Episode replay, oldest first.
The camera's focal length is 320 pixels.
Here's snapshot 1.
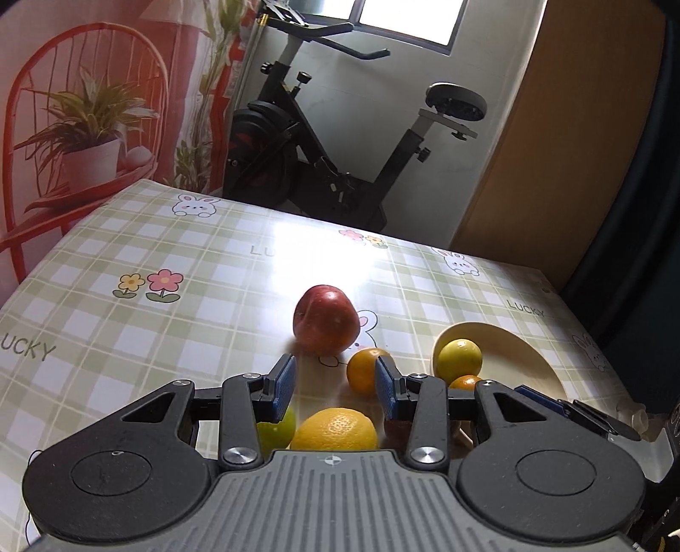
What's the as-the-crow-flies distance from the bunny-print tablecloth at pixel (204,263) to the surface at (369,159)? Roughly 110.3 cm.
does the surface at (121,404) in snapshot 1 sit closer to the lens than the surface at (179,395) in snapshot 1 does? No.
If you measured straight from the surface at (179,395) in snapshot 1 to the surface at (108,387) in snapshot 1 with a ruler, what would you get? Roughly 17.6 cm.
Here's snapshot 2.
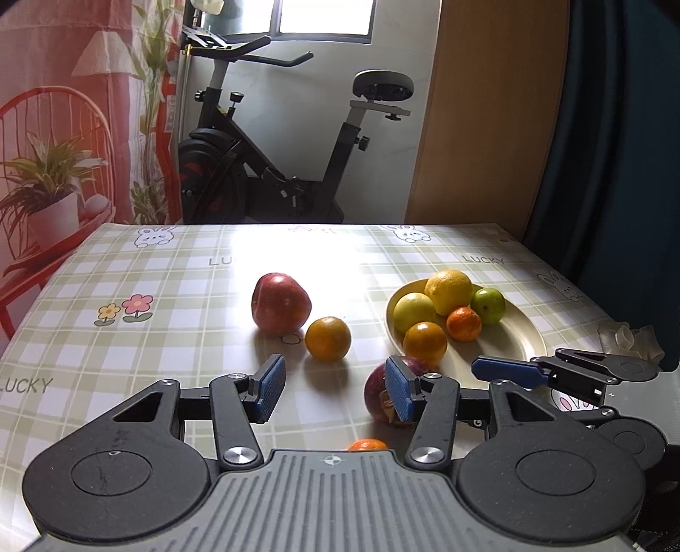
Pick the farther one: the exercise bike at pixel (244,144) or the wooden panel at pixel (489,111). The exercise bike.
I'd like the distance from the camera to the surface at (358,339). Roughly 31.7 cm.
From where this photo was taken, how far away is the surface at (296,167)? Roughly 132.4 cm.
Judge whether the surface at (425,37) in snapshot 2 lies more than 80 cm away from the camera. Yes.
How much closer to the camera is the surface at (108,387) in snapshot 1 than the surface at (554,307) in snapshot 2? 20.6 cm.
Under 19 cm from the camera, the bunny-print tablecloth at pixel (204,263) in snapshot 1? No.
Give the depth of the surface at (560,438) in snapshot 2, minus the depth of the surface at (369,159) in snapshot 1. -121.6 cm.
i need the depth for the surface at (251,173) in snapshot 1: Roughly 116.5 cm.
